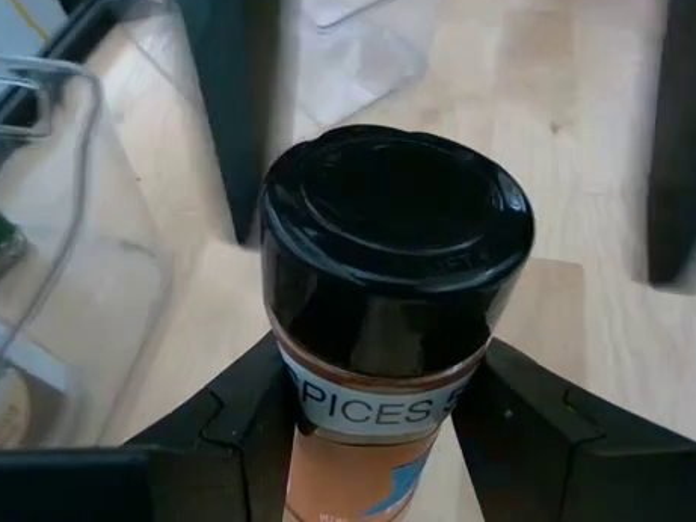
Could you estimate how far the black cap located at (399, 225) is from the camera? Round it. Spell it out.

Seven centimetres

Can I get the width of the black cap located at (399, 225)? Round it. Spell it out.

Four centimetres

